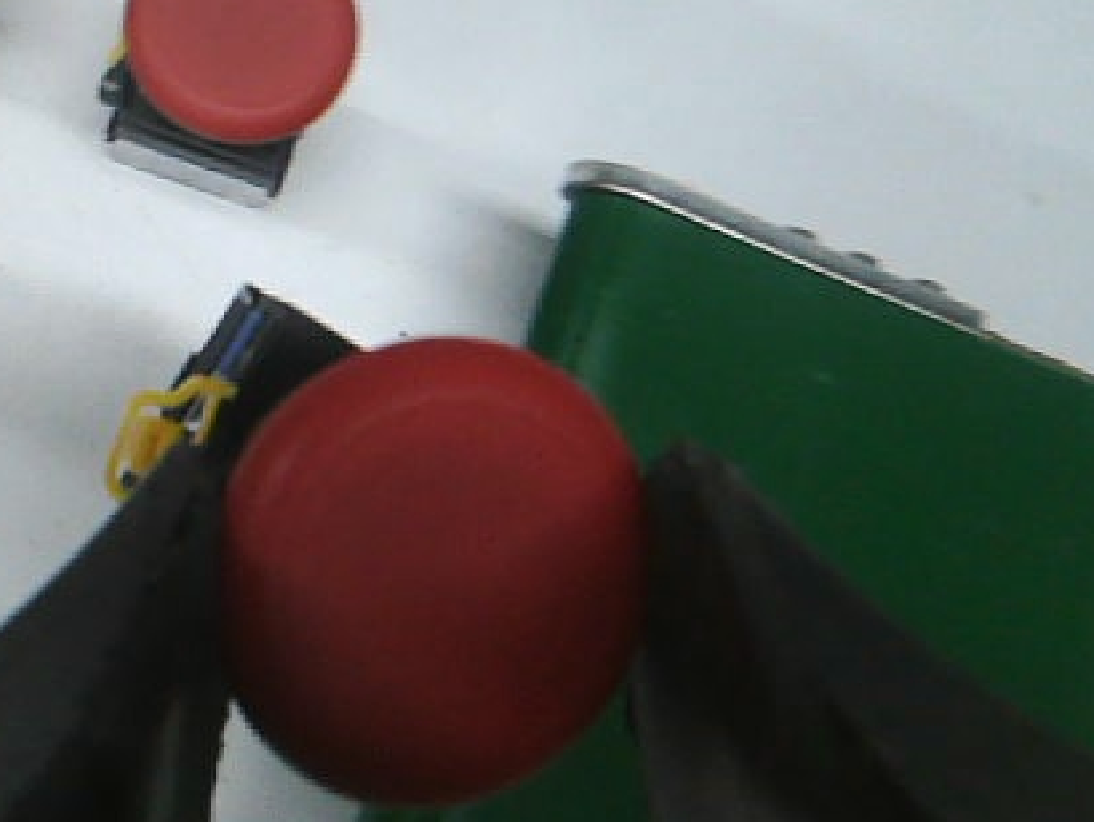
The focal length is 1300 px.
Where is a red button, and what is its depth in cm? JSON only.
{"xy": [241, 20], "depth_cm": 21.2}
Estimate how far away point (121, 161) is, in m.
0.278
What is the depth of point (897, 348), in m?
0.239
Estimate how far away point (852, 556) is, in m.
0.233
